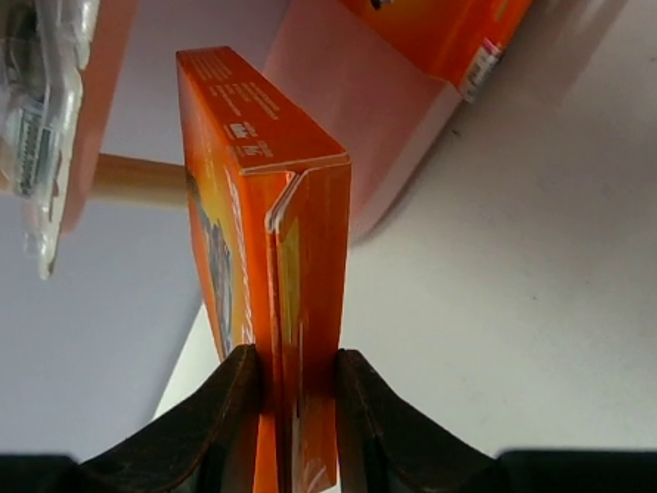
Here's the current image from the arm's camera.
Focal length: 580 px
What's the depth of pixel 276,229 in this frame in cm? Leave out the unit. 11.5
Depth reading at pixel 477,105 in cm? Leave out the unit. 30.9
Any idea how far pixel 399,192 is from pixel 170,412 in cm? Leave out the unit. 27.4
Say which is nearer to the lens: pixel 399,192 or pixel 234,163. pixel 234,163
